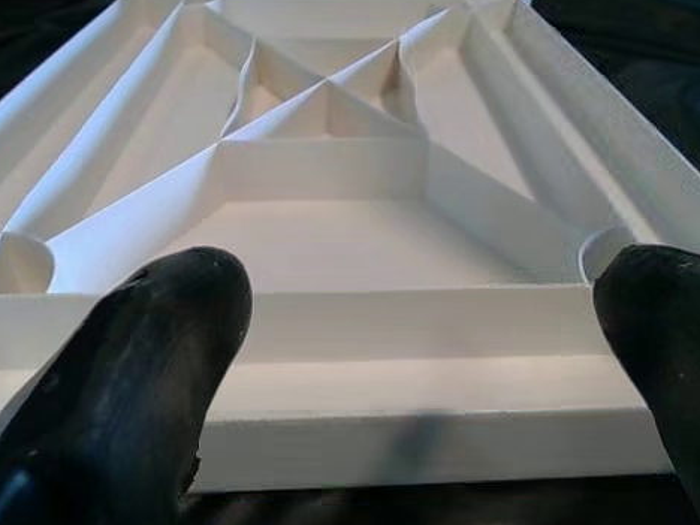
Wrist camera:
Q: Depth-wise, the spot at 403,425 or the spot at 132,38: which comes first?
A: The spot at 403,425
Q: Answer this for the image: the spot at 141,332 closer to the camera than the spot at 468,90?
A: Yes
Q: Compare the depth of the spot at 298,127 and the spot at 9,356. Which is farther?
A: The spot at 298,127
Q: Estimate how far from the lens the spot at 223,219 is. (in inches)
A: About 9.8 inches
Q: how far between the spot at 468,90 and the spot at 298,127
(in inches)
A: About 5.4 inches
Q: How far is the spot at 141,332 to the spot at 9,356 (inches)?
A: About 4.8 inches
